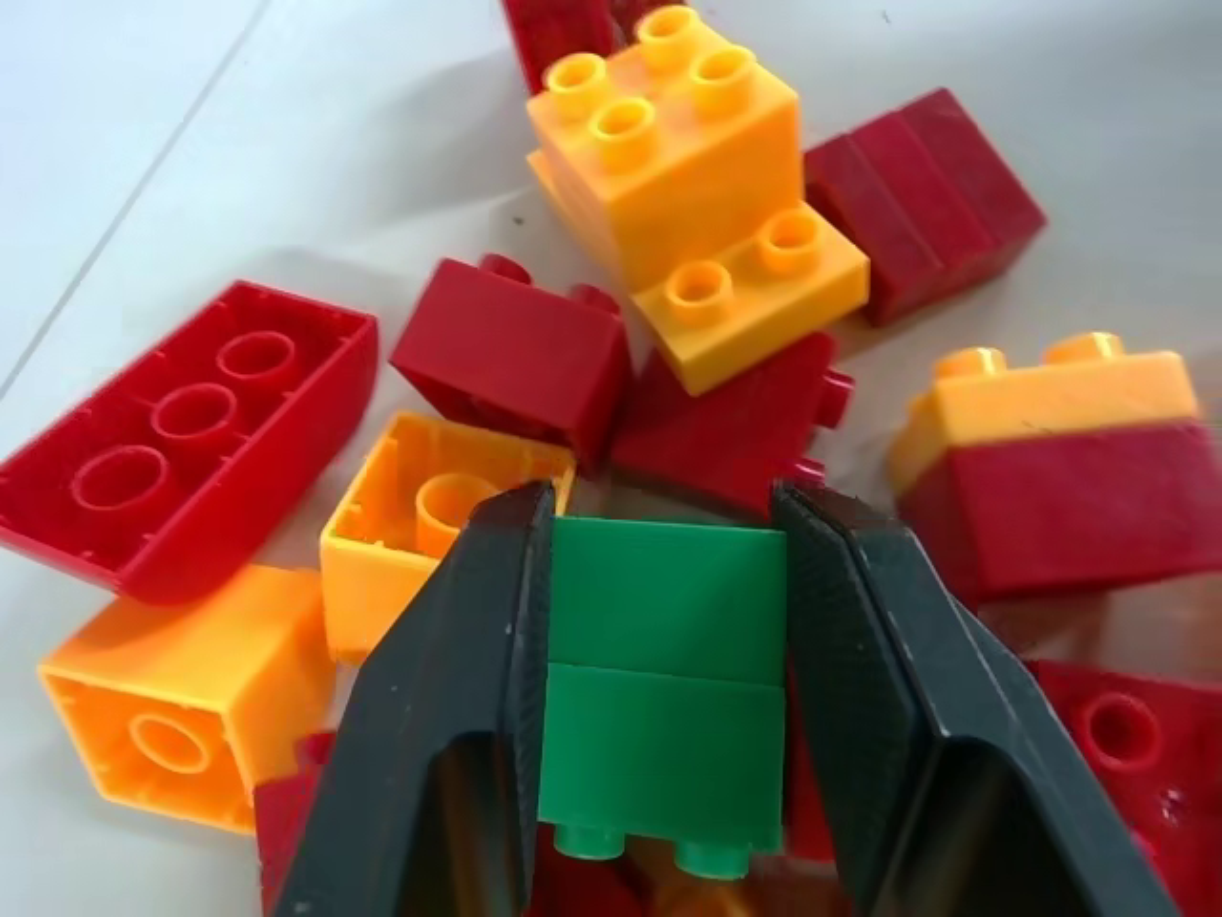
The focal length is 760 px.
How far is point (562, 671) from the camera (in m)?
0.090
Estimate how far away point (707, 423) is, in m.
0.122
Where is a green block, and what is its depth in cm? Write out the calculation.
Position in the image: (663, 707)
Edges: (656, 835), (671, 678)
Apparent span = sqrt((671 - 656)**2 + (835 - 678)**2) = 158 px
Physical span ~ 1.8 cm
Distance = focal length * physical span / apparent span = 760 * 1.8 / 158 = 8.7 cm
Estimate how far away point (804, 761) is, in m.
0.087
